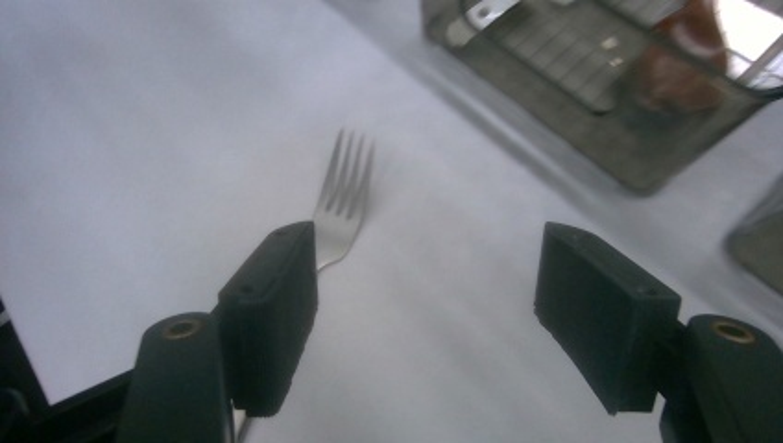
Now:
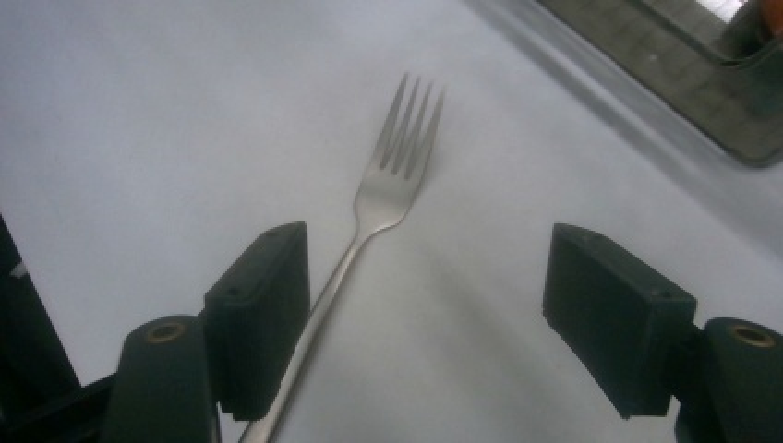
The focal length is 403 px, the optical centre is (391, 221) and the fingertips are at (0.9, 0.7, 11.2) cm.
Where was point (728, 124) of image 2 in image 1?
[615, 161]
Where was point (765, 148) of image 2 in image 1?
[648, 179]
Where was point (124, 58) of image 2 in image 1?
[102, 120]
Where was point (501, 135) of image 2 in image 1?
[428, 177]
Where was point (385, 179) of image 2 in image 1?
[330, 220]
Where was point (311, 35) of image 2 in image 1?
[265, 97]
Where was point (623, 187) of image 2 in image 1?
[535, 216]
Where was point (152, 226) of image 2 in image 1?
[126, 269]
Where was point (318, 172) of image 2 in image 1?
[272, 216]
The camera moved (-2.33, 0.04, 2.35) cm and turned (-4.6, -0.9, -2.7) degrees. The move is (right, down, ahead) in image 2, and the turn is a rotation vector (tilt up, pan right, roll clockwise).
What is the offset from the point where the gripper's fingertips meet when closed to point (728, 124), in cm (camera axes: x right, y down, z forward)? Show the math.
Same point in image 1: (615, 161)
Lens distortion: small
Without the rotation = (615, 161) rotated by (4.6, 0.9, 2.7) degrees = (630, 138)
Disparity in x = 630 − 728 = -98 px
Pixels from centre = 630 − 391 = 239 px
Depth = (focal length × move right − pixels from centre × move ahead) ÷ disparity = (403 × (-2.33) − 239 × 2.35) ÷ (-98) = (-938.99 − 561.65) ÷ (-98) = -1500.64 ÷ (-98) = 15.3 cm
Right of the camera ≈ 13.0 cm
Down from the camera ≈ -3.7 cm
From the fingertips = (right, down, depth) − fingertips = (13.0, -3.7, 15.3) − (0.9, 0.7, 11.2) = (12.1, -4.4, 4.1) cm
If I closed now, would that point be between the fingertips? no
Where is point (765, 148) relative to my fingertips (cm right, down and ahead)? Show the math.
Same point in image 1: (648, 179)
Lens distortion: small
Without the rotation = (648, 179) rotated by (4.6, 0.9, 2.7) degrees = (662, 158)
Disparity in x = 662 − 765 = -103 px
Pixels from centre = 662 − 391 = 271 px
Depth = (focal length × move right − pixels from centre × move ahead) ÷ disparity = (403 × (-2.33) − 271 × 2.35) ÷ (-103) = (-938.99 − 636.85) ÷ (-103) = -1575.84 ÷ (-103) = 15.3 cm
Right of the camera ≈ 14.4 cm
Down from the camera ≈ -2.8 cm
From the fingertips = (right, down, depth) − fingertips = (14.4, -2.8, 15.3) − (0.9, 0.7, 11.2) = (13.5, -3.5, 4.1) cm
If I closed now, would that point be between the fingertips? no
